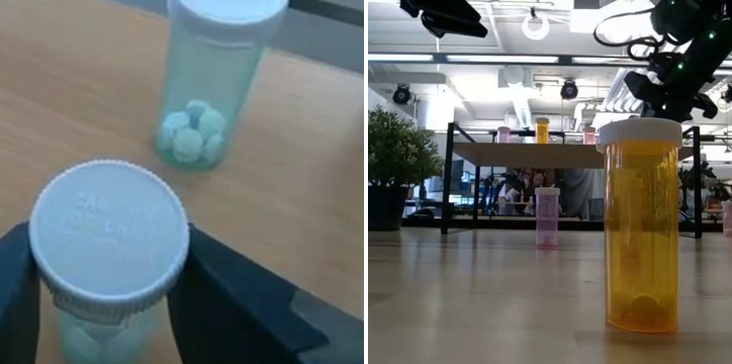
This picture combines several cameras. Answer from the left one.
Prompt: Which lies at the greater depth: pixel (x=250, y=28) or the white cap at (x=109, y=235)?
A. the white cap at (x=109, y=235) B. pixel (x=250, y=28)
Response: B

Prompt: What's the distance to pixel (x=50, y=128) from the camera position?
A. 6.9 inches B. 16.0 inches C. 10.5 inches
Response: A

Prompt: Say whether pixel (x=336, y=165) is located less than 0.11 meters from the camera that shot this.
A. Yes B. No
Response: B

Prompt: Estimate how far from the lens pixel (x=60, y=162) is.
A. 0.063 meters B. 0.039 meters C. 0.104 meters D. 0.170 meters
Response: D

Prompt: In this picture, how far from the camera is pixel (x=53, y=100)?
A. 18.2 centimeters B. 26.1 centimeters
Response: A

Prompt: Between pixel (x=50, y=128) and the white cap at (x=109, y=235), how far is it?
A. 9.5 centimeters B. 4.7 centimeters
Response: A

